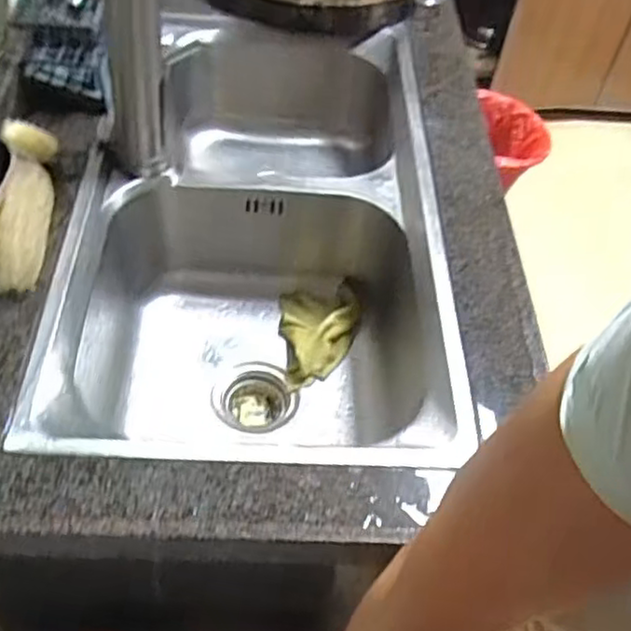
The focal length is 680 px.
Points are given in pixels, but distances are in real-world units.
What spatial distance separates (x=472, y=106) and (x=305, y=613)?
2.168 ft

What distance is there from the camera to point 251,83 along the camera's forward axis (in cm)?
104.5

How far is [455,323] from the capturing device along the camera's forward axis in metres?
0.68

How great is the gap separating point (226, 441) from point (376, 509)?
321 millimetres

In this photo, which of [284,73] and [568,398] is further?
[284,73]

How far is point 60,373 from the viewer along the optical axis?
61.1 centimetres

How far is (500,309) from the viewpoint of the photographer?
687mm

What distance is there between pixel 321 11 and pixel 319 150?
0.19m

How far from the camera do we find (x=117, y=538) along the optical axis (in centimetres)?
49.2

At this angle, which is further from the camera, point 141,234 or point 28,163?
point 141,234

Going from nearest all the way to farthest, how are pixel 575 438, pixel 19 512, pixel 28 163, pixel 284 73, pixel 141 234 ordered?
pixel 575 438
pixel 19 512
pixel 28 163
pixel 141 234
pixel 284 73

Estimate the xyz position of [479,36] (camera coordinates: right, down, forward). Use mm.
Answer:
(524, -878, 2326)

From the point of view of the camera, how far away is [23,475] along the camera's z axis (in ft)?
1.70

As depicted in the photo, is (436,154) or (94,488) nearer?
(94,488)

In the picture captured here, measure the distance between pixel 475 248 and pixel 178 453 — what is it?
406 mm

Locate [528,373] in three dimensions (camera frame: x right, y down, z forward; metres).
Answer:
(0.197, 0.056, 0.633)

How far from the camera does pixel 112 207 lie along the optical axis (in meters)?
0.75

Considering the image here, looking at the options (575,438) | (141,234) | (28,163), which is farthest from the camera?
(141,234)

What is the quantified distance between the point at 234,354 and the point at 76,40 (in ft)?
1.31

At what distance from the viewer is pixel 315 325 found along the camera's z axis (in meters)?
0.90

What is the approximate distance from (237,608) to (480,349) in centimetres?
37.4

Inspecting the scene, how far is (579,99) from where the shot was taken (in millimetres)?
2303

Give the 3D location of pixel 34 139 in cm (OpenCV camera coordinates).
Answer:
(-30.0, -18.3, 74.5)
